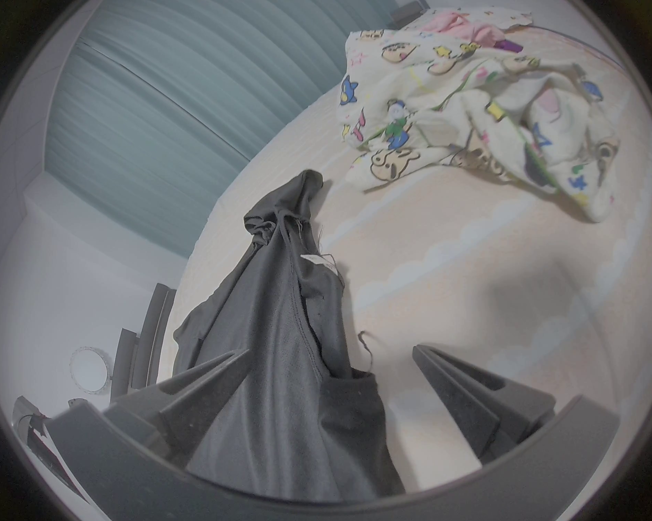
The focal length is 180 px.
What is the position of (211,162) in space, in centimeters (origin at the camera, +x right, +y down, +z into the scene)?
(-97.7, -84.5, 125.3)

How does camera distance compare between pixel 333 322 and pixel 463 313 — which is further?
pixel 333 322

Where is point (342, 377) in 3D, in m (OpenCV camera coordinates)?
(0.010, 0.076, 0.103)

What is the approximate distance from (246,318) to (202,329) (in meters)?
0.156

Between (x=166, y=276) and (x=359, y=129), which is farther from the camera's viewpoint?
(x=166, y=276)

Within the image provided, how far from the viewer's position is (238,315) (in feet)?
0.742

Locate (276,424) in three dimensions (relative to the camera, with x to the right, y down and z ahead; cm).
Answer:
(-4.1, 13.6, 11.2)

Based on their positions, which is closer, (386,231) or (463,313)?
(463,313)

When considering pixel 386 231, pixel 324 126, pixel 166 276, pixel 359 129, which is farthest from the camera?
pixel 166 276

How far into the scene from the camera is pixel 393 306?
4.45 inches

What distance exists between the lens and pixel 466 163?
0.371 feet

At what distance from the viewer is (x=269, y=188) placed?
0.402 m

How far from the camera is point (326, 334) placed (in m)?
0.126

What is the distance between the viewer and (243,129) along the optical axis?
3.672 ft

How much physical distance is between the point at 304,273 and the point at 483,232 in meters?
0.144

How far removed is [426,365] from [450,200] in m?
0.117

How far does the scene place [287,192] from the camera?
0.209 meters

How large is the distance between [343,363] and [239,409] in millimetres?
143

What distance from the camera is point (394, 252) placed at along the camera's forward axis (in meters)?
0.130

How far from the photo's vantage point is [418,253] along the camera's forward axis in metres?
0.118

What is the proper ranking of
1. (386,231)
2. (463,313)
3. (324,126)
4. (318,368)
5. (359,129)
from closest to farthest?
(463,313)
(318,368)
(386,231)
(359,129)
(324,126)

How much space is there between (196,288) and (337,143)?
0.540m

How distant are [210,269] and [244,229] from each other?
171mm
